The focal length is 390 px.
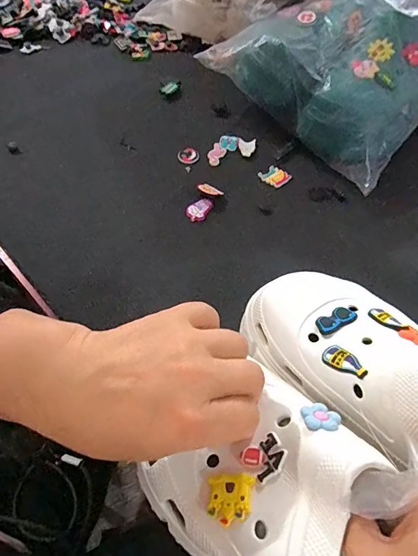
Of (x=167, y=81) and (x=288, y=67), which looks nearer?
(x=288, y=67)

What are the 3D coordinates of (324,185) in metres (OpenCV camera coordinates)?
(0.136, -0.110, 0.465)

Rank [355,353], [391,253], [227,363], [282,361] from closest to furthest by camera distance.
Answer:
[227,363] → [355,353] → [282,361] → [391,253]

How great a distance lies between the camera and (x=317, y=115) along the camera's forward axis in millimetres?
451

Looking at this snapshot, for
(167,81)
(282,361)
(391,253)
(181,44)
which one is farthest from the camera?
(181,44)

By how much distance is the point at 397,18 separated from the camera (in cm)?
43.4

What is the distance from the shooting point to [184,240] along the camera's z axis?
42.3cm

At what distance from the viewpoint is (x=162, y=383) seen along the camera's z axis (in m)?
0.190

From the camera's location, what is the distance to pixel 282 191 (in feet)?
1.518

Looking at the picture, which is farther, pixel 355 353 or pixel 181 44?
pixel 181 44

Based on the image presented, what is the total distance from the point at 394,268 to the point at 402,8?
0.982ft

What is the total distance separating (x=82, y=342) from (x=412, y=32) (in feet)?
1.570

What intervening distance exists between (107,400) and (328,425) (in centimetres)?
12.6

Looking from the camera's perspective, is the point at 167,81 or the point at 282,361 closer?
the point at 282,361

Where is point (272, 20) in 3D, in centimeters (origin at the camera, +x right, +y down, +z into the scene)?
(7.5, -30.4, 46.5)

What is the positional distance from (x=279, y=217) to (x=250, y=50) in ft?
0.652

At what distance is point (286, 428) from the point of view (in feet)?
0.779

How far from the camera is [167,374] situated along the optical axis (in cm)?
19.2

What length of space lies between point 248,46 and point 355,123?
15.4 cm

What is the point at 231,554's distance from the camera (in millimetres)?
208

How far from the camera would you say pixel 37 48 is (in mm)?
627

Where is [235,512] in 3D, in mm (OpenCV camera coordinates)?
(15, 129, 216)

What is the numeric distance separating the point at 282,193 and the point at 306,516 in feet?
1.124
